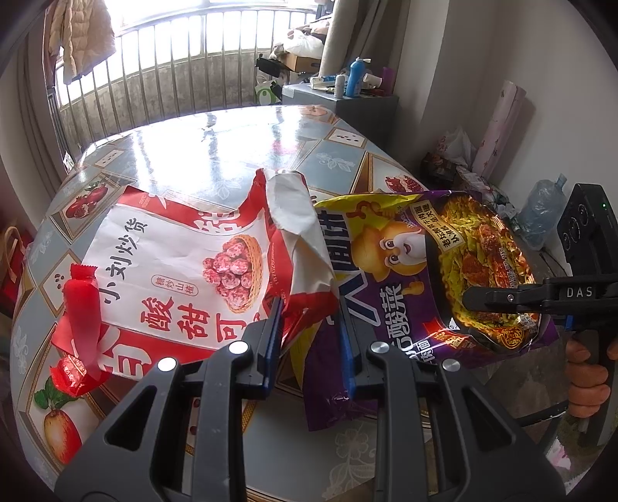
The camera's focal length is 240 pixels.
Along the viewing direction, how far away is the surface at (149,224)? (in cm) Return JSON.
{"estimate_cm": 20.0}
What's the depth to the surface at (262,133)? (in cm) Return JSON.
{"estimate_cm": 37.3}
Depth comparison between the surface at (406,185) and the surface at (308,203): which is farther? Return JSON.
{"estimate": "surface at (406,185)"}
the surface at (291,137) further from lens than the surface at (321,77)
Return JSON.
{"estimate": false}
